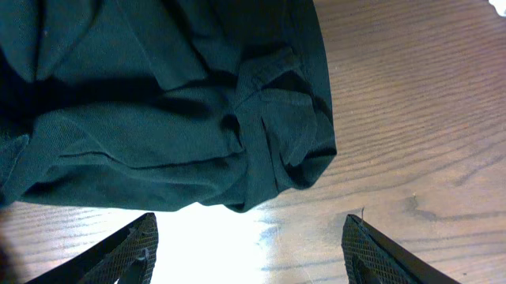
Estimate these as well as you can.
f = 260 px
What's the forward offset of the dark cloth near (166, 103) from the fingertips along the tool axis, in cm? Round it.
9 cm
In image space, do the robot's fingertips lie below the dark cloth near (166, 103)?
Yes
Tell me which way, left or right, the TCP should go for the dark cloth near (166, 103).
Left
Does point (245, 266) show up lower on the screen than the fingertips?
Yes
